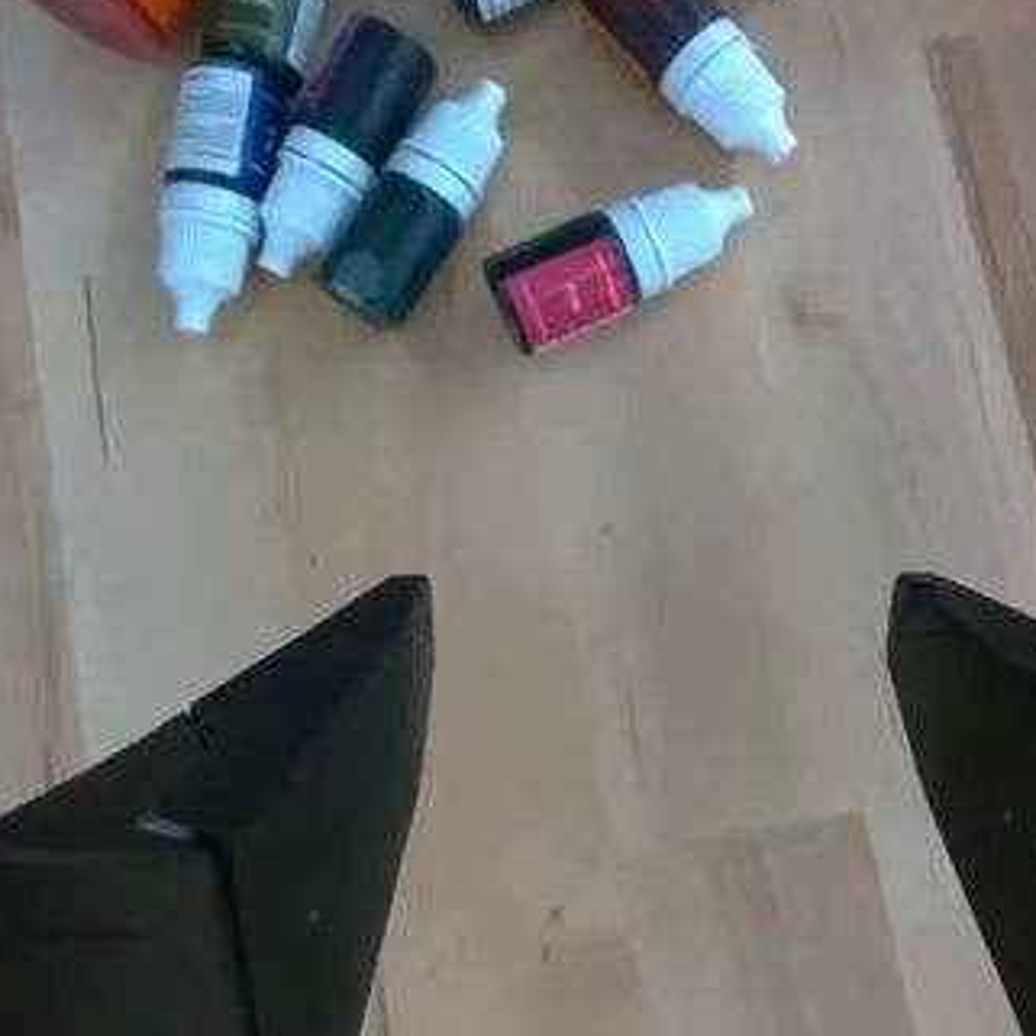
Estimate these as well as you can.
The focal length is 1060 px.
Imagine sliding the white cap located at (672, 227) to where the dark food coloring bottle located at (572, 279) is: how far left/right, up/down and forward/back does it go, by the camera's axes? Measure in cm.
1.7 centimetres left / 1.0 centimetres down / 0.4 centimetres back
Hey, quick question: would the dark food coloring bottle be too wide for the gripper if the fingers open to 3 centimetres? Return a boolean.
false
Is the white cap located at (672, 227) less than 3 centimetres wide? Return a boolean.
true
